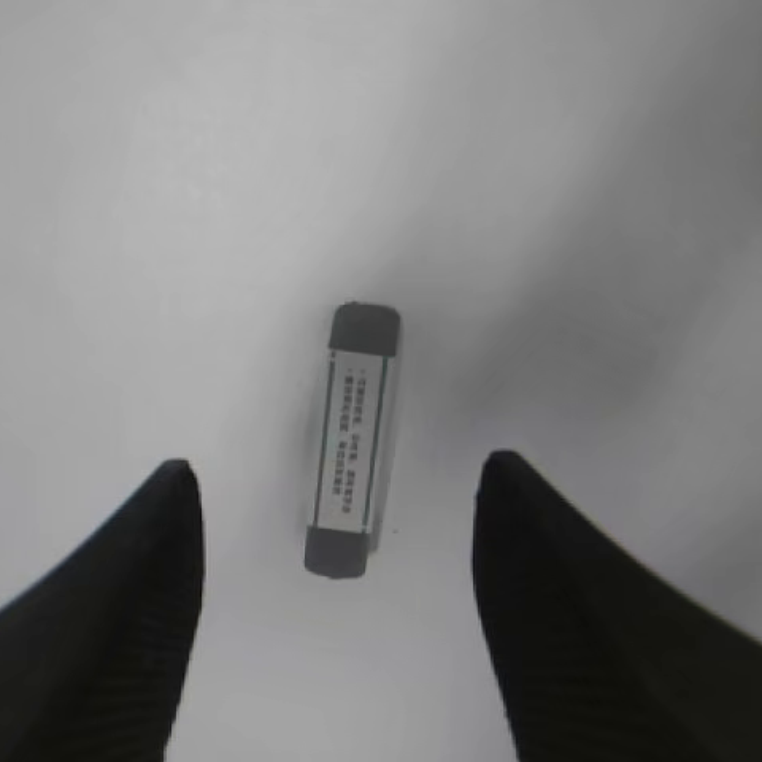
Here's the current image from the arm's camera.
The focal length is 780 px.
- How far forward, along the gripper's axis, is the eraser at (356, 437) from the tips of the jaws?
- Looks like 5.7 centimetres.
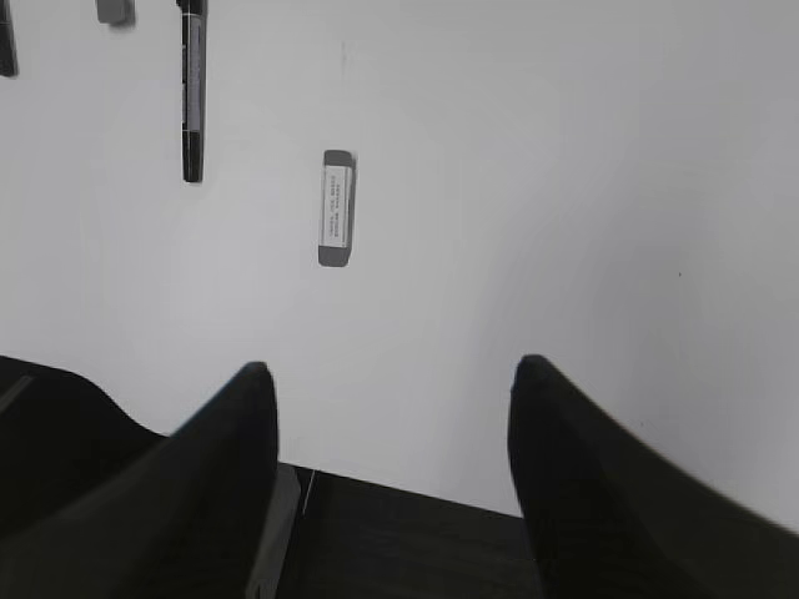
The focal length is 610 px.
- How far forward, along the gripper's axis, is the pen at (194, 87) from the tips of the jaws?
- Looks like 25.5 centimetres.
